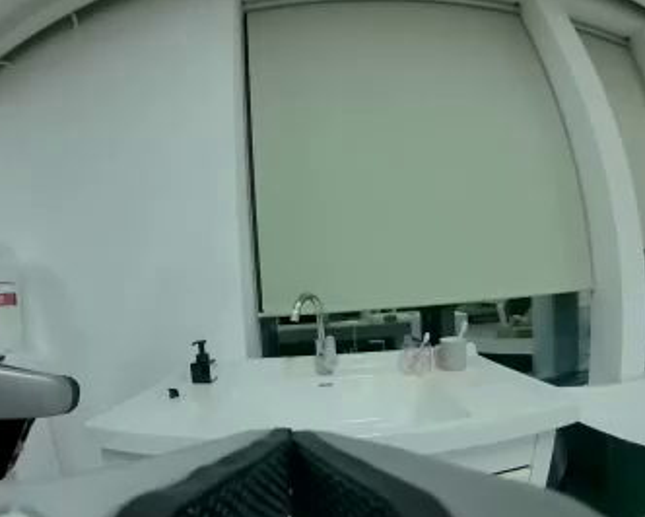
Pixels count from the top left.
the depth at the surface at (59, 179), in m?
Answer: The depth is 1.037 meters.
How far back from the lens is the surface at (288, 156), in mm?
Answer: That's 1243 millimeters.
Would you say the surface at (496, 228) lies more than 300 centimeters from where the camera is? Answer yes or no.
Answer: no
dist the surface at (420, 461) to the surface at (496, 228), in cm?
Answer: They're about 137.7 centimeters apart.
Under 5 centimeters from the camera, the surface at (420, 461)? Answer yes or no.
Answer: no
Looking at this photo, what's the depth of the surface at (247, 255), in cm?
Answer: About 109.7 centimeters.
